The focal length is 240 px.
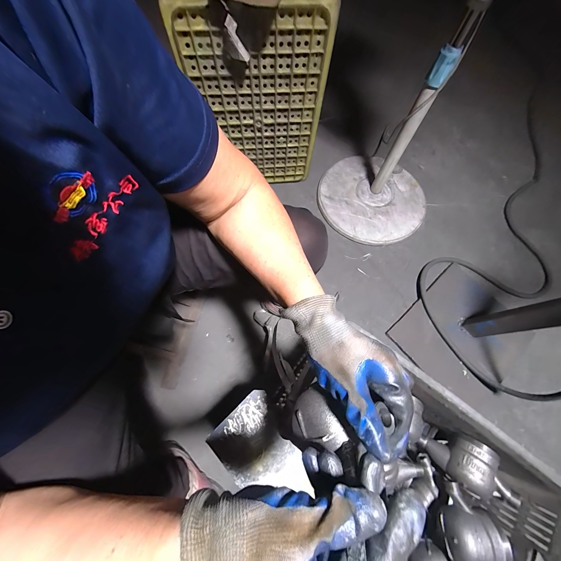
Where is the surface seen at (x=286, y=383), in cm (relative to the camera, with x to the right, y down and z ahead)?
(1.0, 17.2, 40.8)

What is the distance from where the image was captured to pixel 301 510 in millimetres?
159

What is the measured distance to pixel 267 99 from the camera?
2.051 feet

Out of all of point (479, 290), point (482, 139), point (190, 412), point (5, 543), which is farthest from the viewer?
point (482, 139)

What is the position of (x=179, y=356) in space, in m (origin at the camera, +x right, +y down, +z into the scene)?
(-0.274, 0.207, 0.657)

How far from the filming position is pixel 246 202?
28.2 cm

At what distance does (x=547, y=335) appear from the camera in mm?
703

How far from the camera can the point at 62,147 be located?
0.443 ft

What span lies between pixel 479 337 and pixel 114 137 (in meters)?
0.91

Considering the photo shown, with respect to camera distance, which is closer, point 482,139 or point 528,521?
point 528,521

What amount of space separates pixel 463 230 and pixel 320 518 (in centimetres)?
98.6

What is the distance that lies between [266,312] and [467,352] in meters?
0.59

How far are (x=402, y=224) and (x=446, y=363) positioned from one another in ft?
1.49

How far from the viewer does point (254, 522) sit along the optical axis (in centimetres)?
16.0

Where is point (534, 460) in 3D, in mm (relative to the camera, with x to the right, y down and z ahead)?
(412, 291, 394)

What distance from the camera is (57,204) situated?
14.4cm

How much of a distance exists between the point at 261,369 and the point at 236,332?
12.9 centimetres

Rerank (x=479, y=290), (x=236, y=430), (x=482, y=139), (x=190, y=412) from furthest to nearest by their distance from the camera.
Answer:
(x=482, y=139) > (x=479, y=290) > (x=190, y=412) > (x=236, y=430)

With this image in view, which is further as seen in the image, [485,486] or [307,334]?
[485,486]

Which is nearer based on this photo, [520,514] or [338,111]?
[520,514]

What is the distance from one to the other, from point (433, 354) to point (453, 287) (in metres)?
0.23

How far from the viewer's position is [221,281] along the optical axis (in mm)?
395

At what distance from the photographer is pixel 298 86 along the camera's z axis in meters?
0.60
